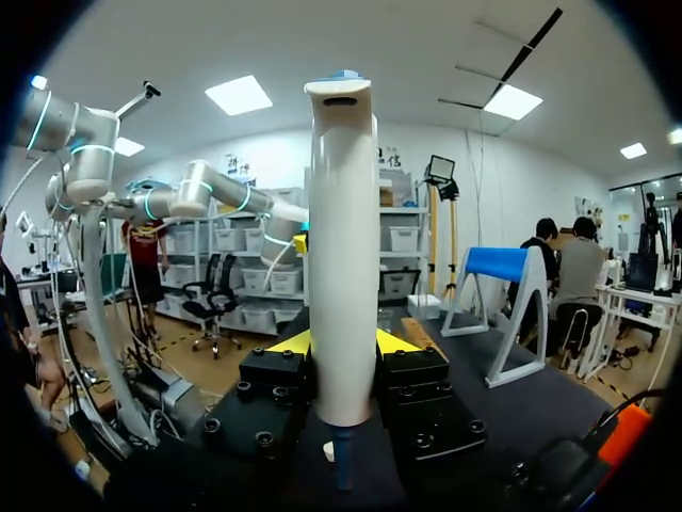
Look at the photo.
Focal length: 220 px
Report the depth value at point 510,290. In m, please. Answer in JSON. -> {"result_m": 1.482}
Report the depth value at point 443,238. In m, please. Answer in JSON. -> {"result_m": 2.502}
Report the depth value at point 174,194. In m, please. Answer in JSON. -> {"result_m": 0.554}
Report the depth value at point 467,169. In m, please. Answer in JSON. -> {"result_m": 2.501}
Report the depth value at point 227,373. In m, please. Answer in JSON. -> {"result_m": 1.435}
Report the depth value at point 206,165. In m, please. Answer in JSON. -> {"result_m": 0.597}
